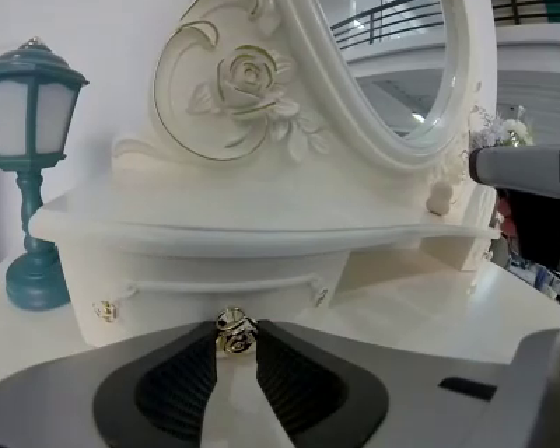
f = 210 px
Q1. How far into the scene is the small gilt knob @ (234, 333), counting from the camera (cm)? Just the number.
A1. 10.3

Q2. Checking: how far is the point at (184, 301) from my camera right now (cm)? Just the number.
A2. 10.0

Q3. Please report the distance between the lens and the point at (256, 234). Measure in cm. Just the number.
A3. 9.2

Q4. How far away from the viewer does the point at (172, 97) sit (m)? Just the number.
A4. 0.149

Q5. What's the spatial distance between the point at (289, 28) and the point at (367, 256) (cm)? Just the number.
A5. 32.1

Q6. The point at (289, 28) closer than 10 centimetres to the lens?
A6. Nope.

